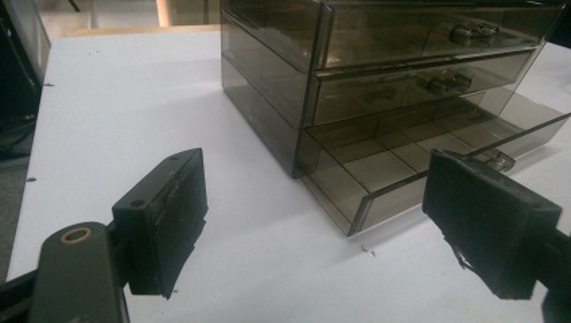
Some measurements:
pixel [101, 166] observed depth (m) = 0.180
depth reading for pixel [228, 259] (m) = 0.141
3D distance between pixel [294, 296] and pixel [528, 53] (m) = 0.271
range to pixel [133, 88] (m) = 0.259
pixel [86, 86] distance to camera (m) = 0.252
